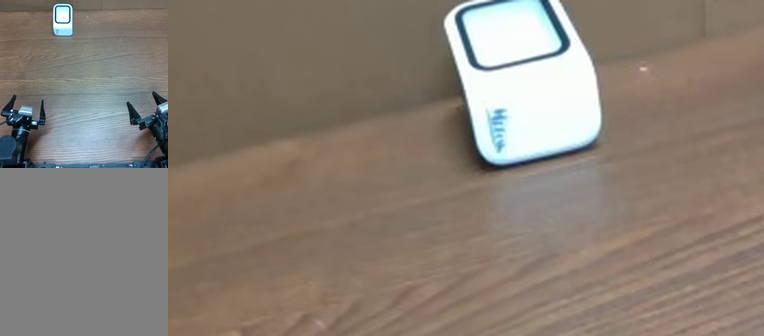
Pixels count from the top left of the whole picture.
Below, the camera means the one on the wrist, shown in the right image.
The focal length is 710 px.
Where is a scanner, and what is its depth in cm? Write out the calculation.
Location: (523, 79)
Endpoints: (461, 91), (591, 60)
Size in the image = sqrt((591 - 461)**2 + (91 - 60)**2) = 134 px
Real size ~ 9.1 cm
Distance from the camera = focal length * real size / size in the image = 710 * 9.1 / 134 = 48.2 cm
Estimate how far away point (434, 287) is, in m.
0.403
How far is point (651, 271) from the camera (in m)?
0.374
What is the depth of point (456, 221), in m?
0.455
